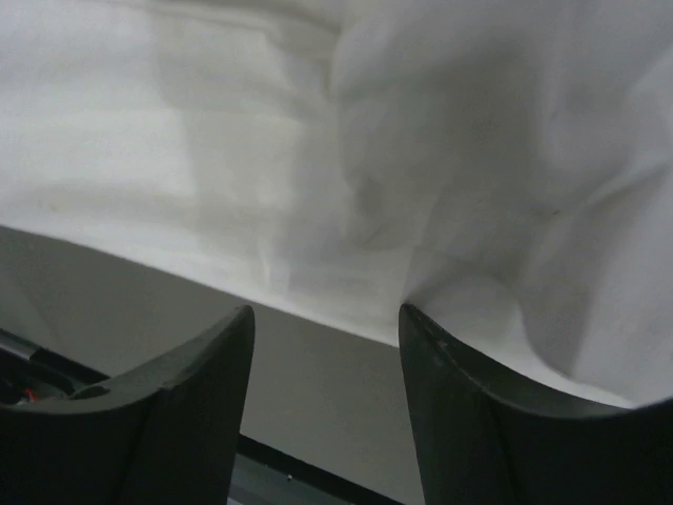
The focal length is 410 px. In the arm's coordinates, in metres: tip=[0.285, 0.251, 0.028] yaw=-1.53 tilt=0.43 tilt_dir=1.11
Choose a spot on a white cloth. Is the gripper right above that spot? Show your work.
White cloth: at (330, 162)
Spot straight below the gripper: (336, 293)
Gap right in the picture ≈ -0.001 m
Gap up in the picture ≈ 0.055 m
Picture right, in the arm's axes = (cos(yaw), sin(yaw)) = (cos(-1.53), sin(-1.53)) = (0.041, -0.999)
Picture up, in the arm's axes = (-sin(yaw), cos(yaw)) = (0.999, 0.041)
Move = gap right * picture right + gap up * picture up = -0.001 * (0.041, -0.999) + 0.055 * (0.999, 0.041) = (0.055, 0.003) m
Goal = tip + move = (0.285, 0.251) + (0.055, 0.003) = (0.340, 0.254) m
Distance to move = sqrt(0.055^2 + 0.003^2) = 0.055 m
Lined up (within 0.02 m)? 0.055 >= 0.02, so no
